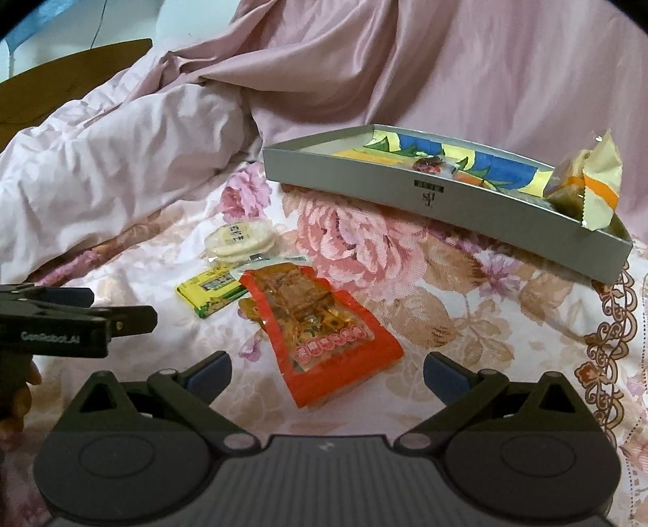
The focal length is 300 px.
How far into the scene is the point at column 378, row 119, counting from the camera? approximately 46.5cm
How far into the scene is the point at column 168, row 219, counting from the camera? approximately 37.3cm
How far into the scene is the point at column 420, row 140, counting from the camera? approximately 41.0cm
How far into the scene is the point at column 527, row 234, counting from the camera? approximately 17.4cm
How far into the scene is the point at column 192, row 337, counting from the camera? approximately 21.8cm
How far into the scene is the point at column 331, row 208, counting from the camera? approximately 29.5cm
